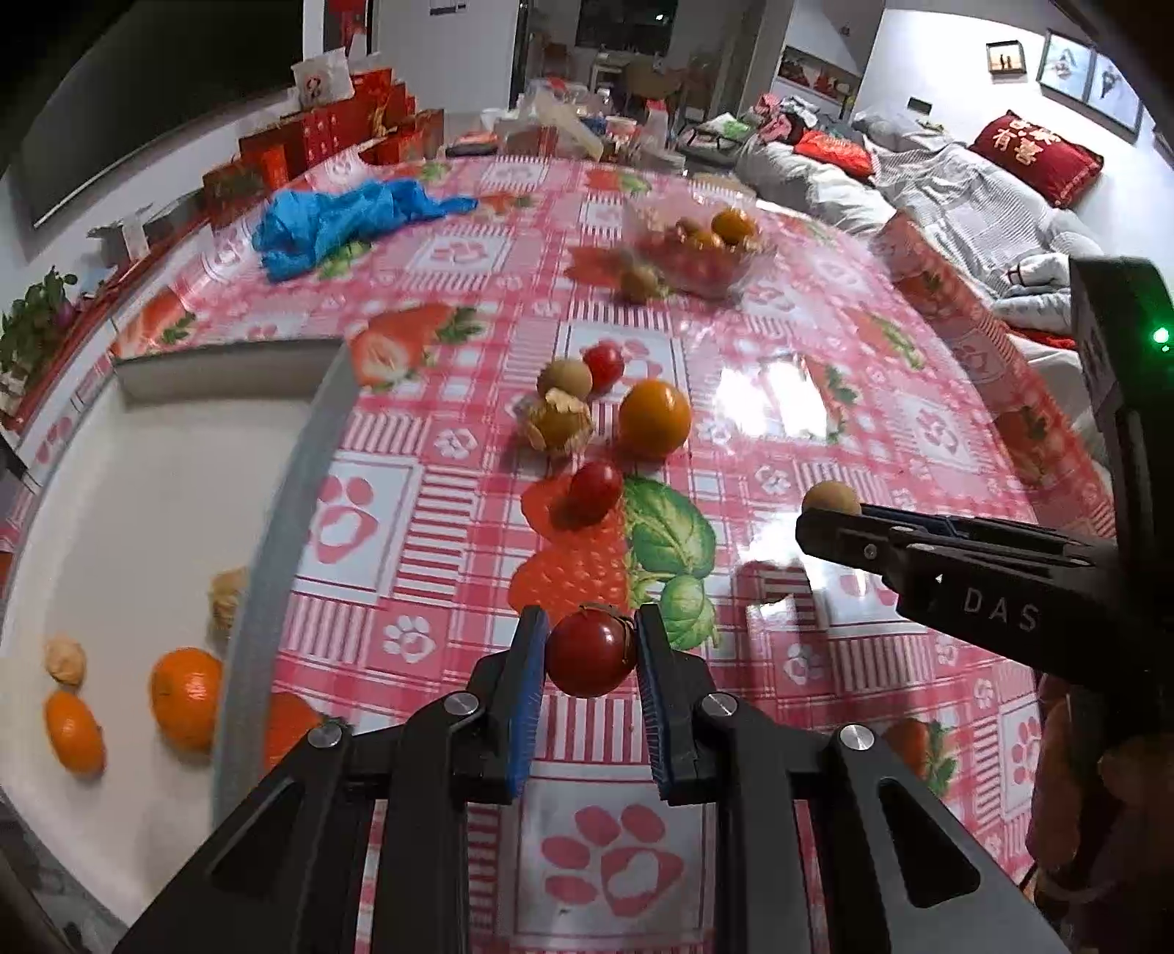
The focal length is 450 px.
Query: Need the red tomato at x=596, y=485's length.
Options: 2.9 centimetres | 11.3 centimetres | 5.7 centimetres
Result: 2.9 centimetres
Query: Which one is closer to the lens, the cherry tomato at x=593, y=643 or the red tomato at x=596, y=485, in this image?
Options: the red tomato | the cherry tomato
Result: the cherry tomato
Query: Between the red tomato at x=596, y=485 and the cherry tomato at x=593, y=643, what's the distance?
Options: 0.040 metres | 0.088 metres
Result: 0.088 metres
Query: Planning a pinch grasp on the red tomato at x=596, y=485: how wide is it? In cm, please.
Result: 2.1 centimetres
